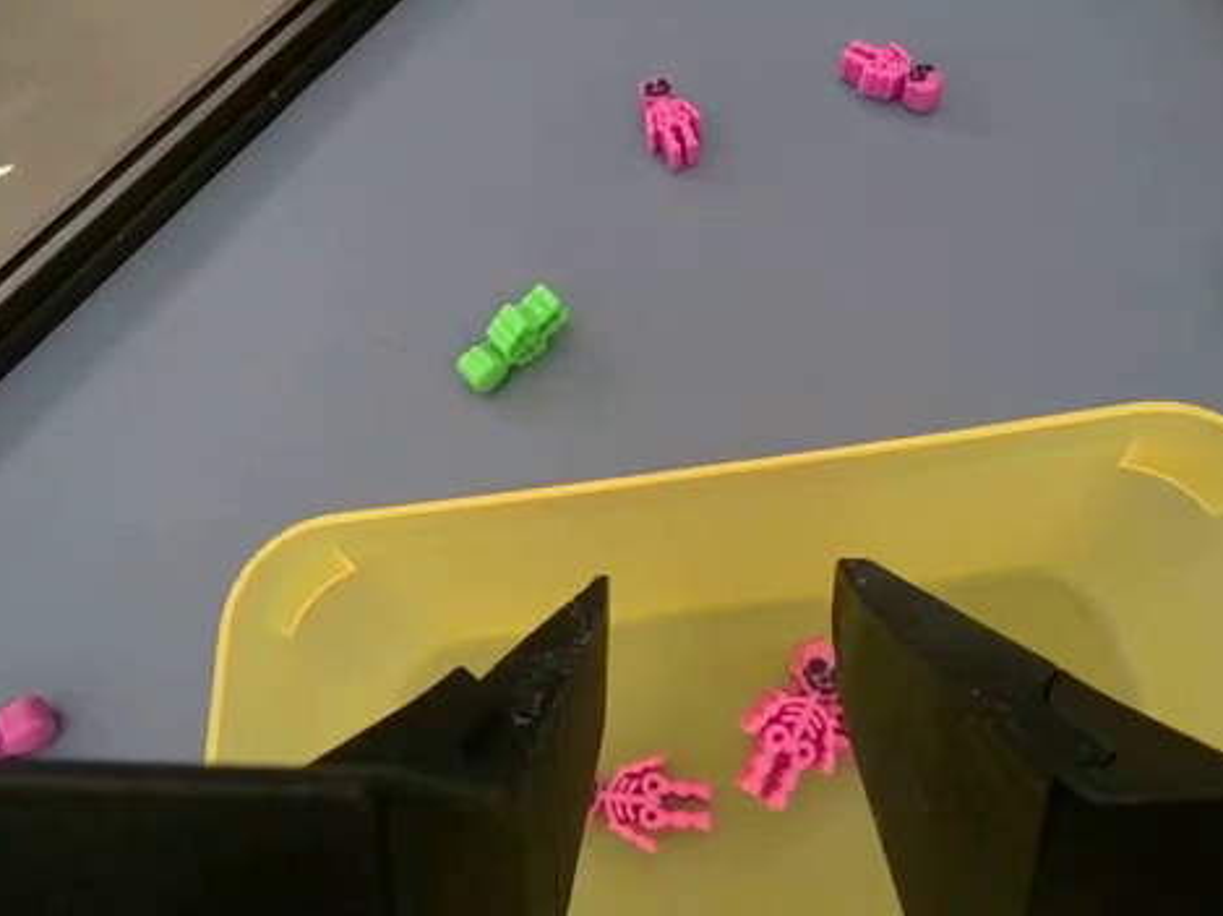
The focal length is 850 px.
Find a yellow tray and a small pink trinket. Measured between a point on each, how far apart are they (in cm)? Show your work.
Yellow tray: pixel (1112, 525), depth ~ 17.3 cm
Small pink trinket: pixel (642, 799), depth ~ 17.7 cm
Offset across the image ~ 11.3 cm
Depth offset = 17.7 - 17.3 = 0.4 cm
Straight-line distance = sqrt(offset across the image**2 + depth offset**2) = sqrt(11.3**2 + 0.4**2) = 11.3 cm
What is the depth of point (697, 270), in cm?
25.5
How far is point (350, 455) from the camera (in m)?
0.241
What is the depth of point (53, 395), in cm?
26.5
